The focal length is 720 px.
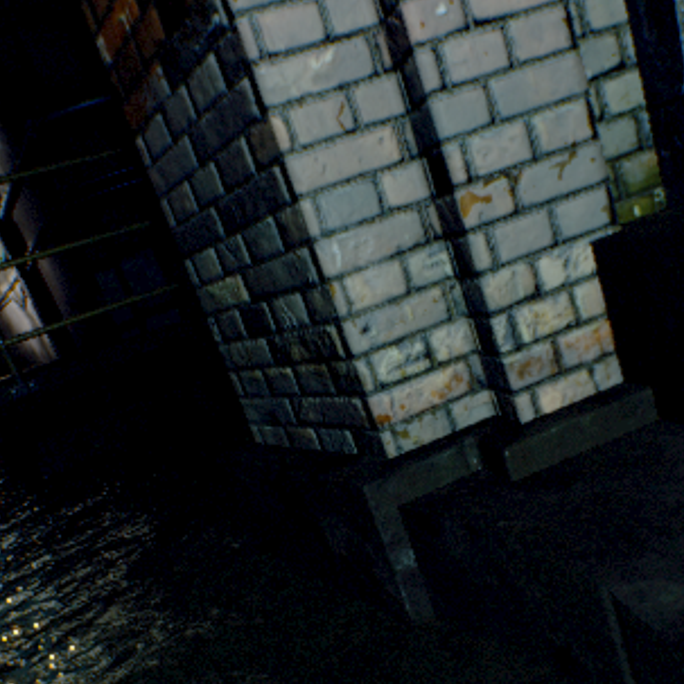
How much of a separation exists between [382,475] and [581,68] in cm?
98

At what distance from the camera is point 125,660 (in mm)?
2191

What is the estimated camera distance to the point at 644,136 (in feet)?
5.93

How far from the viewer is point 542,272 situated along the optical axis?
65.1 inches

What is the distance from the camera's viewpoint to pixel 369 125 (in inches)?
67.6

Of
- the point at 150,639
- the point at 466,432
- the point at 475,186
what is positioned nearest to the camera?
the point at 475,186

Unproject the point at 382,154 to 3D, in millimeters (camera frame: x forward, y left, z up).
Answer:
(1727, -97, 407)

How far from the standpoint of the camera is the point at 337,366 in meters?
1.82

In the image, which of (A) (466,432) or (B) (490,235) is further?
(A) (466,432)

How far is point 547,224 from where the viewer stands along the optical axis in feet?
5.42

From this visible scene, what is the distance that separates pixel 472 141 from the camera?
5.27 feet

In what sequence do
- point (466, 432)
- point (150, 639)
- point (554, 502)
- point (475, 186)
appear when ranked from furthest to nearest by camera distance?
1. point (150, 639)
2. point (466, 432)
3. point (475, 186)
4. point (554, 502)

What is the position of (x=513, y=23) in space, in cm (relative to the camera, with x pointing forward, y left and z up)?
(162, -36, 64)

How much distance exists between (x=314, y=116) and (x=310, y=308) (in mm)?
429

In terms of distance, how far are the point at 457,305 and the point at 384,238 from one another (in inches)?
9.4

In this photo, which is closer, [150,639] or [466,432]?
[466,432]

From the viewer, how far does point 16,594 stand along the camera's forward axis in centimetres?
370

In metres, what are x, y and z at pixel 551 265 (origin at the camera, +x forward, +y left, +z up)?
(1.66, -0.48, 0.16)

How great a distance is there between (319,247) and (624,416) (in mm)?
785

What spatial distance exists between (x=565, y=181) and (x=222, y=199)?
0.88 meters

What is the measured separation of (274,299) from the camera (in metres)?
1.97

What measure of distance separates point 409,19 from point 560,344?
75cm
